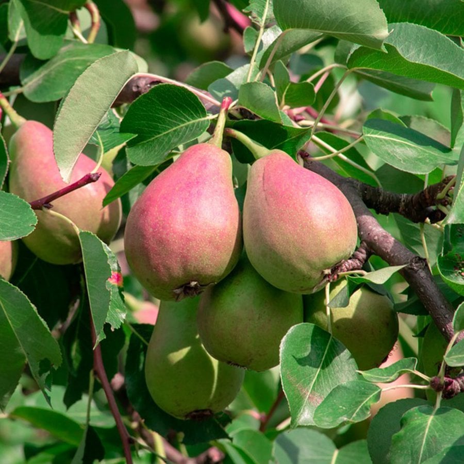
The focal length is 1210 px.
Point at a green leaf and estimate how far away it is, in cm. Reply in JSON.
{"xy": [88, 106], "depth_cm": 69.1}
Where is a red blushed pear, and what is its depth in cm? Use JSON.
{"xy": [186, 223], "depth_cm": 65.0}
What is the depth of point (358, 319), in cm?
69.1
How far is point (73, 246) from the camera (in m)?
0.757
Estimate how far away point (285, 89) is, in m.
0.771
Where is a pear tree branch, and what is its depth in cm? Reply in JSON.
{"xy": [392, 249], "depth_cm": 69.1}
